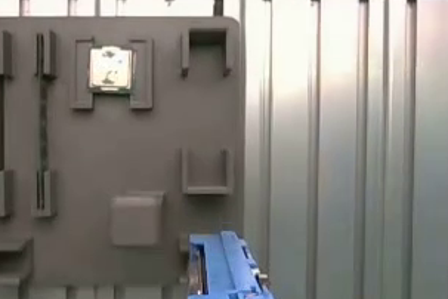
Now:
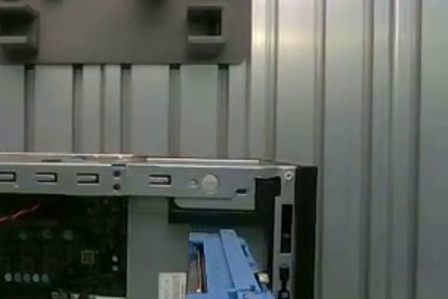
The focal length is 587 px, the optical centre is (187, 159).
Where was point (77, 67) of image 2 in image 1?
[70, 288]
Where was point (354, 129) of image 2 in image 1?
out of view
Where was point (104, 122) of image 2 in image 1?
out of view
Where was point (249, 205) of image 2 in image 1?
out of view
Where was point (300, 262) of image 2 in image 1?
out of view
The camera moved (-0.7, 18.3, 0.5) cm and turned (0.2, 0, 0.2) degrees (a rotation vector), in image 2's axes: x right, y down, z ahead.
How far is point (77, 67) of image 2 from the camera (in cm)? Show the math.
Same point in image 1: (70, 288)
Lens distortion: small
Without the rotation = (70, 288) rotated by (-0.2, 0, -0.2) degrees = (70, 291)
Parallax in y = 291 - 67 = 224 px
Pixels from centre = 291 - 159 = 132 px
Depth = (focal length × move down - pixels from centre × move ahead) / parallax = (587 × 18.3 - 132 × 0.5) / 224 = (10742.1 - 66) / 224 = 10676.1 / 224 = 47.7 cm
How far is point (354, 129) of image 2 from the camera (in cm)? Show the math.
Same point in image 1: out of view, so can't triangulate
Estimated depth ≈ 47.9 cm
